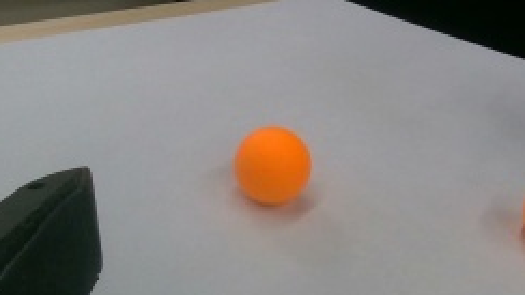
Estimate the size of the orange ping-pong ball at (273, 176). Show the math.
True span ≈ 3.8 cm
Edges: (273, 128), (273, 203)
Apparent span = 203 - 128 = 75 px
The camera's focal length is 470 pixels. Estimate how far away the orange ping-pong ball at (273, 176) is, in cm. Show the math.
Distance = focal length · true span / apparent span = 470 · 3.8 / 75 = 23.8 cm
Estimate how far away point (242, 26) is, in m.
0.49
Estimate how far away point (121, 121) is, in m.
0.30
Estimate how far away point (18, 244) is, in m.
0.06
